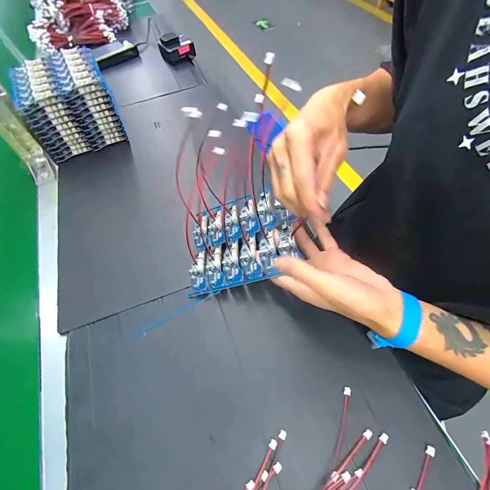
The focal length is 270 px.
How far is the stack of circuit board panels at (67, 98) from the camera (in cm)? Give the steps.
Opposite edges: (48, 55), (84, 153)
True span ≈ 19.7 cm
Span in the image = √((84 - 48)² + (153 - 55)²) = 104 px
Depth = focal length · true span / span in the image = 270 · 19.7 / 104 = 51.1 cm
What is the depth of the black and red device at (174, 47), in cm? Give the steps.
Opposite edges: (158, 48), (195, 48)
True span ≈ 9.5 cm
Span in the image = 195 - 158 = 37 px
Depth = focal length · true span / span in the image = 270 · 9.5 / 37 = 69.3 cm
